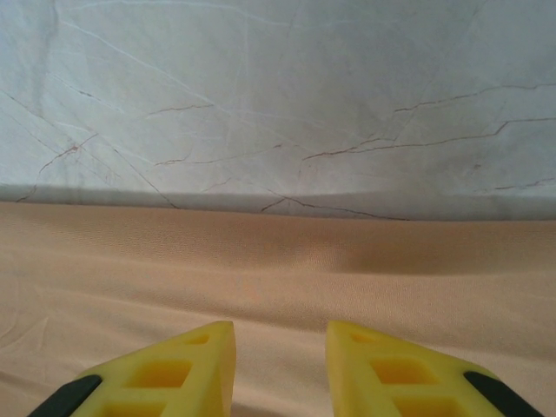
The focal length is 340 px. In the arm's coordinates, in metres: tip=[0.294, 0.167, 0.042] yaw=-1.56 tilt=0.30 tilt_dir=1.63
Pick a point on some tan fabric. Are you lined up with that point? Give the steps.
Tan fabric: at (101, 282)
Going straight down, the gripper lands at: (305, 269)
Offset right in the image ≈ -0.095 m
Offset up in the image ≈ -0.026 m
Image right, in the arm's axes = (cos(yaw), sin(yaw)) = (cos(-1.56), sin(-1.56)) = (0.011, -1.000)
Image up, in the arm's axes = (-sin(yaw), cos(yaw)) = (1.000, 0.011)
Move = offset right × image right + offset up × image up = -0.095 × (0.011, -1.000) + (-0.026) × (1.000, 0.011) = (-0.027, 0.095) m
Goal = tip + move = (0.294, 0.167) + (-0.027, 0.095) = (0.267, 0.262) m
Length of the move = √((-0.027)² + 0.095²) = 0.099 m
Lined up (within 0.02 m)? 0.099 ≥ 0.02, so no
